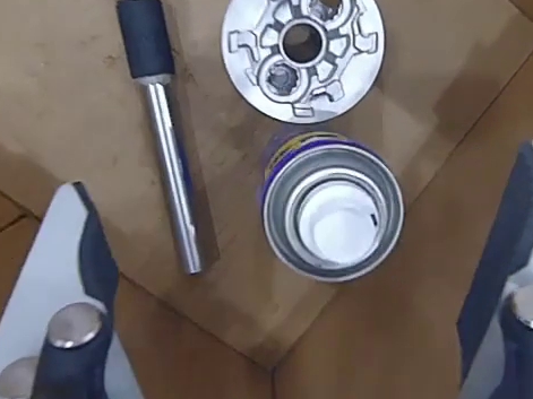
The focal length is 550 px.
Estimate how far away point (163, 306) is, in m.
0.267
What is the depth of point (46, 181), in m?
0.253
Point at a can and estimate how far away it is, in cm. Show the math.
Pixel: (329, 197)
Edges: (319, 279), (343, 135)
Apparent span = sqrt((343 - 319)^2 + (279 - 135)^2) = 146 px
Real span ≈ 4.7 cm
Distance = focal length * real span / apparent span = 550 * 4.7 / 146 = 17.7 cm
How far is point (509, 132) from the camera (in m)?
0.229
